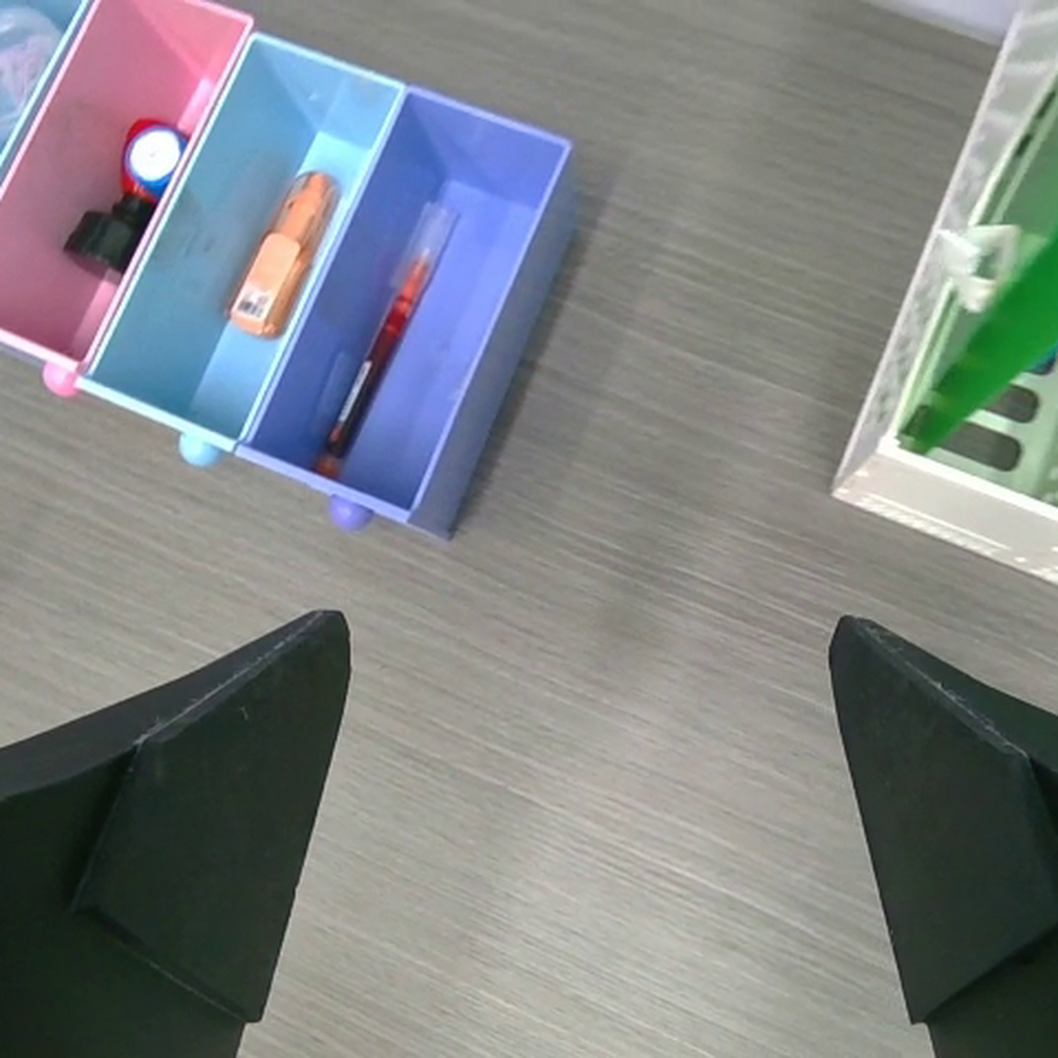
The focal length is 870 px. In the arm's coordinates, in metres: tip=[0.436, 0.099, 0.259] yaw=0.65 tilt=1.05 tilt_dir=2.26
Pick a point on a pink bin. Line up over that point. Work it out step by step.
Pink bin: at (148, 56)
Where the gripper would land: (629, 660)
Offset right in the image ≈ -0.225 m
Offset up in the image ≈ 0.276 m
Image right, in the arm's axes = (cos(yaw), sin(yaw)) = (cos(0.65), sin(0.65)) = (0.796, 0.605)
Image up, in the arm's axes = (-sin(yaw), cos(yaw)) = (-0.605, 0.796)
Move = offset right × image right + offset up × image up = -0.225 × (0.796, 0.605) + 0.276 × (-0.605, 0.796) = (-0.346, 0.084) m
New position = tip + move = (0.436, 0.099) + (-0.346, 0.084) = (0.090, 0.183) m
Distance to move = √((-0.346)² + 0.084²) = 0.356 m
Lined up already (within 0.02 m)? 0.356 ≥ 0.02, so no
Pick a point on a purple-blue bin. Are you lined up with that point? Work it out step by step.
Purple-blue bin: at (497, 170)
Where the gripper would land: (629, 660)
Offset right in the image ≈ -0.060 m
Offset up in the image ≈ 0.217 m
Image right, in the arm's axes = (cos(yaw), sin(yaw)) = (cos(0.65), sin(0.65)) = (0.796, 0.605)
Image up, in the arm's axes = (-sin(yaw), cos(yaw)) = (-0.605, 0.796)
Move = offset right × image right + offset up × image up = -0.060 × (0.796, 0.605) + 0.217 × (-0.605, 0.796) = (-0.179, 0.136) m
New position = tip + move = (0.436, 0.099) + (-0.179, 0.136) = (0.257, 0.235) m
Distance to move = √((-0.179)² + 0.136²) = 0.225 m
Lined up (within 0.02 m)? 0.225 ≥ 0.02, so no
